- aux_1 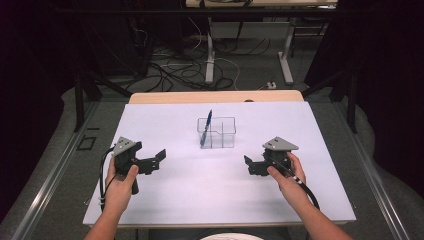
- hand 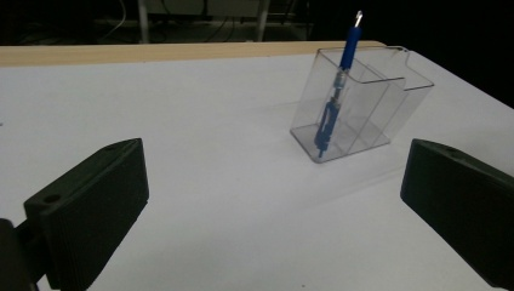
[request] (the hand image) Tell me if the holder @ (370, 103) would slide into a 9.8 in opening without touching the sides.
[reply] yes
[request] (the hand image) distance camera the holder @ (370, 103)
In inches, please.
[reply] about 9.6 in
